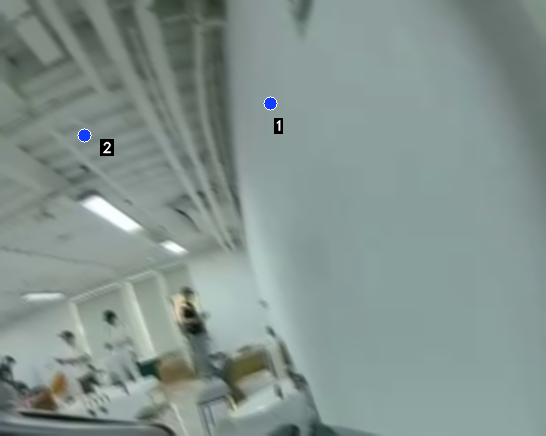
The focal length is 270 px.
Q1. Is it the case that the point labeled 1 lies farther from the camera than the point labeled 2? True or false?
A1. False.

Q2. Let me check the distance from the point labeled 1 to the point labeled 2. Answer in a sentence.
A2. I get 1.88 metres.

